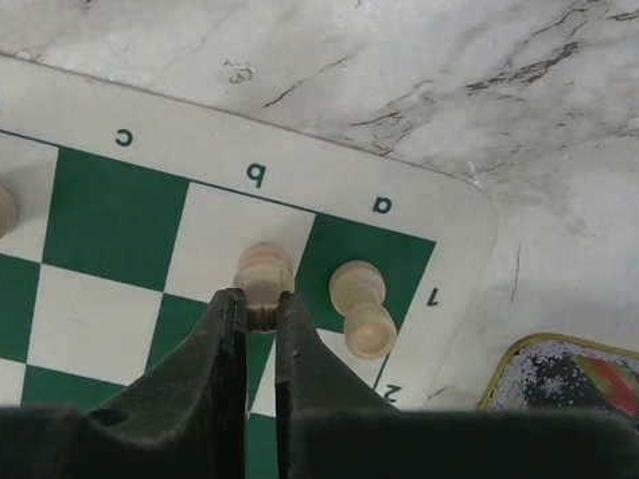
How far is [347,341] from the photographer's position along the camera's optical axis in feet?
0.51

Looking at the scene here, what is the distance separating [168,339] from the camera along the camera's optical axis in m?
0.18

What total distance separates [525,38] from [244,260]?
0.320ft

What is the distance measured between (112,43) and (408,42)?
0.254ft

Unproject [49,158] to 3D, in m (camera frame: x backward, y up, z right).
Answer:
(-0.157, 0.023, -0.075)

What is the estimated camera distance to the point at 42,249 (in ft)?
0.55

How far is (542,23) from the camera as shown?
0.509ft

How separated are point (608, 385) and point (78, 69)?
17.1 cm

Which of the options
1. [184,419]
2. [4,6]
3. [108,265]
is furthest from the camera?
[108,265]

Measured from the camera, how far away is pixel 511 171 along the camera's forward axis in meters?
0.17

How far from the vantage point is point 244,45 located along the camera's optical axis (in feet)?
0.49

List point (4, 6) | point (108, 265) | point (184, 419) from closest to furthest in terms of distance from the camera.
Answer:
point (184, 419)
point (4, 6)
point (108, 265)

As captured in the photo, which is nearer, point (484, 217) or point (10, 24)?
point (10, 24)

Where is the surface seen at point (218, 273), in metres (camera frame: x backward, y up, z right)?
(-0.175, -0.010, -0.031)

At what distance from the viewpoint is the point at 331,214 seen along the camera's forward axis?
171 mm

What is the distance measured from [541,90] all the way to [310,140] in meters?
0.07

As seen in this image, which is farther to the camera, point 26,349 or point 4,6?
point 26,349

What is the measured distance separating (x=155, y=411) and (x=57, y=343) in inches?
4.83

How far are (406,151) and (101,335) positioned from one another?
109 mm

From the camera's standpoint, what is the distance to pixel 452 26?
154mm

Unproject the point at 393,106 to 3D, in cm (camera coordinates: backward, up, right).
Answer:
(-16.1, 3.6, 2.0)

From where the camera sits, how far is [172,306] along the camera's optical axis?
0.584 ft

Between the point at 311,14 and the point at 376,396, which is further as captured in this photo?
the point at 311,14
